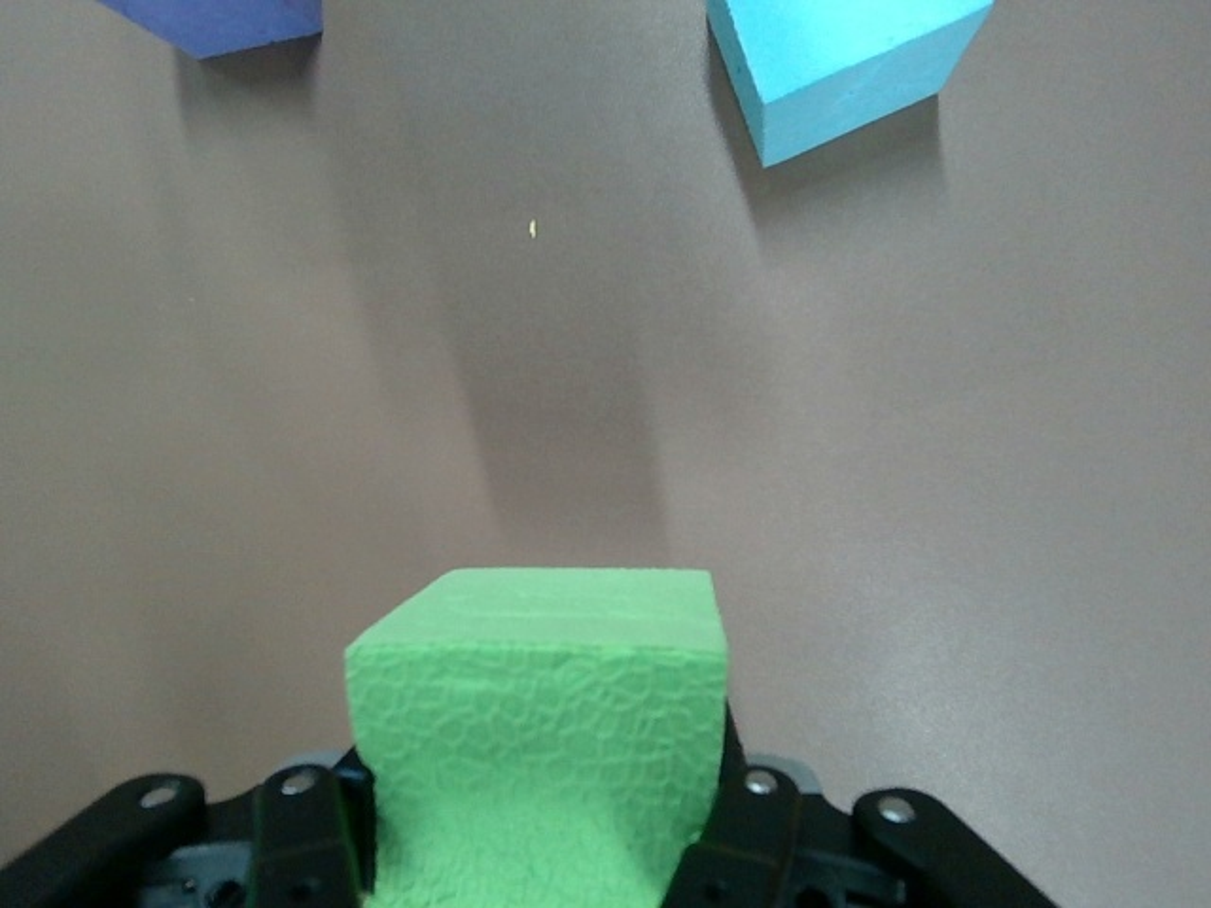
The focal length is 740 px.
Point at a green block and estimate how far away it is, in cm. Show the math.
Location: (536, 708)
Edge pixels: (354, 738), (721, 738)
Apparent size = 721 - 354 = 367 px
Real size ≈ 5.8 cm
Depth = focal length * real size / apparent size = 740 * 5.8 / 367 = 11.7 cm
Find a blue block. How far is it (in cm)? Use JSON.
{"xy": [818, 67], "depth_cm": 19.4}
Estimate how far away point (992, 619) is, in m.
0.253
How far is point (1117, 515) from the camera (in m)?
0.242
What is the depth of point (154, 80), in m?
0.300
